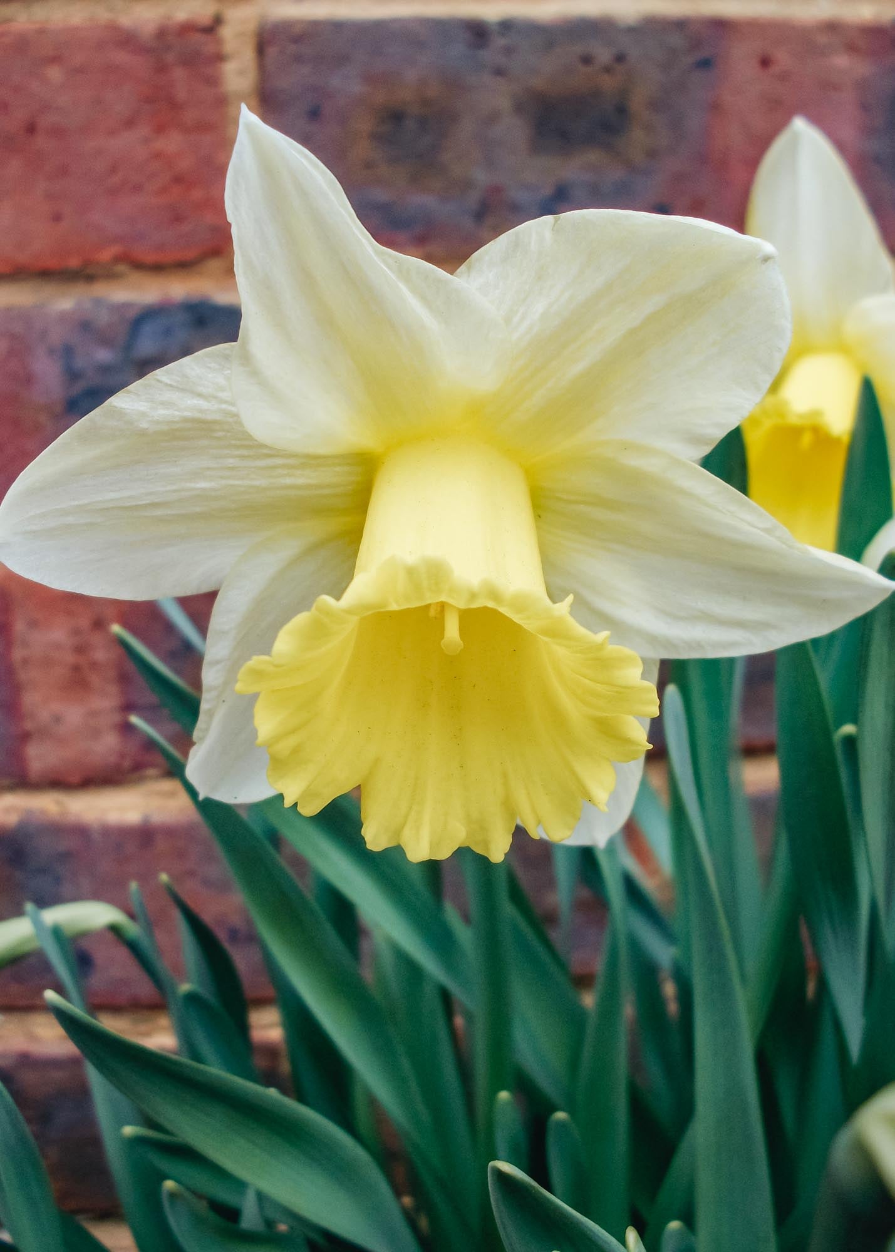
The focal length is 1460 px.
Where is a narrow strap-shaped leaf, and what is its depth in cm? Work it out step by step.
Location: (317, 966)
Endpoints: (137, 718), (464, 1218)
Span in the image = √((464 - 137)² + (1218 - 718)²) = 597 px
Real span ≈ 7.4 cm
Depth = focal length · real span / span in the image = 1460 · 7.4 / 597 = 18.1 cm
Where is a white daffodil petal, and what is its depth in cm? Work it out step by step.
Location: (683, 558)
Endpoints: (533, 501), (853, 616)
Span in the image = √((853 - 533)² + (616 - 501)²) = 340 px
Real span ≈ 3.7 cm
Depth = focal length · real span / span in the image = 1460 · 3.7 / 340 = 15.9 cm
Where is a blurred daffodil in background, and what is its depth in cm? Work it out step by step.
Location: (822, 332)
Endpoints: (815, 542), (822, 136)
Span in the image = √((822 - 815)² + (542 - 136)²) = 406 px
Real span ≈ 6.1 cm
Depth = focal length · real span / span in the image = 1460 · 6.1 / 406 = 21.9 cm
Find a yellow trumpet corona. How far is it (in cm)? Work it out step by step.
Location: (448, 672)
Endpoints: (421, 439), (470, 845)
Span in the image = √((470 - 421)² + (845 - 439)²) = 409 px
Real span ≈ 4.6 cm
Depth = focal length · real span / span in the image = 1460 · 4.6 / 409 = 16.4 cm
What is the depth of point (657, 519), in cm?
16.0
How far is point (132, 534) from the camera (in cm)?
16.1
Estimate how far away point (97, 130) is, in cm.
27.2
